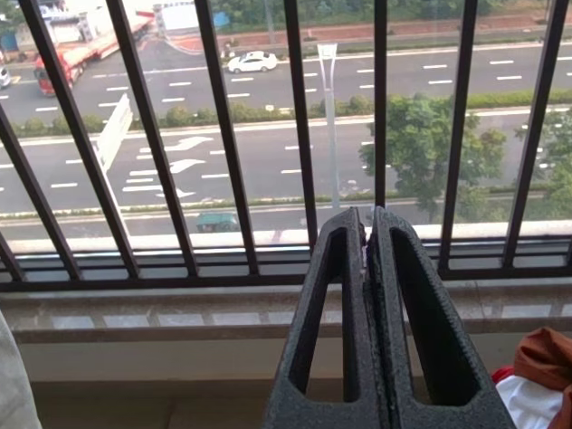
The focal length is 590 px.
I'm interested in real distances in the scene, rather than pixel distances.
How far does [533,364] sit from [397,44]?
1.630 ft

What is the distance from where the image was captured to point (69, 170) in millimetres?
1101

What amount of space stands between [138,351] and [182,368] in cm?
9.9

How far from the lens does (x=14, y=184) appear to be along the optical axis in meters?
1.126

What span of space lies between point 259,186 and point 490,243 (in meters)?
0.436

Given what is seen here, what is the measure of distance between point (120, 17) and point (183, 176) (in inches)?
11.47

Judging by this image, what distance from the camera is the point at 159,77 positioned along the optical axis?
96.1 cm

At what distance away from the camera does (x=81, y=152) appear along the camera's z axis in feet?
3.462

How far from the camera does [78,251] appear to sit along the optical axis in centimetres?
120.5

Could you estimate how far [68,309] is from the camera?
3.805 feet

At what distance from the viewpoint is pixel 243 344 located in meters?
1.126

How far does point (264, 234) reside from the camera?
1.149 metres

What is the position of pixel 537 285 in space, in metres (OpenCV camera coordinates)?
(0.455, 0.130, 1.029)

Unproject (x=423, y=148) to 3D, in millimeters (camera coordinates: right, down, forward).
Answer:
(235, -109, 997)

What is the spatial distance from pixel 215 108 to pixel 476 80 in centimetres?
41.4

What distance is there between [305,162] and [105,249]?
1.524 feet

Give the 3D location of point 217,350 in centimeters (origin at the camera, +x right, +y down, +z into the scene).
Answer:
(-13.2, 26.9, 113.9)

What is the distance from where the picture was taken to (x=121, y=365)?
3.867 feet
